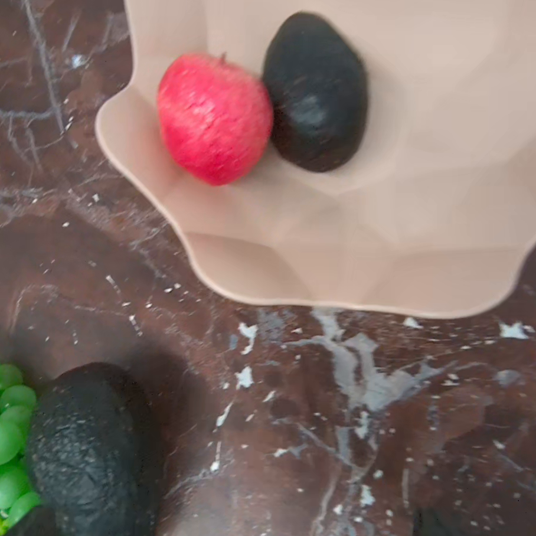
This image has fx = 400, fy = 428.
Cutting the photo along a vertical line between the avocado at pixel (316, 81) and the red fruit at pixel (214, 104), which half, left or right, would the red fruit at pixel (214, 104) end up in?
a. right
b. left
b.
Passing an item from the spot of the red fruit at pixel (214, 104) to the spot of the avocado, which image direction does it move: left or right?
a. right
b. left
a.
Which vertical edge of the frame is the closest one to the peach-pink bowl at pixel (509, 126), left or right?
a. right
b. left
a.
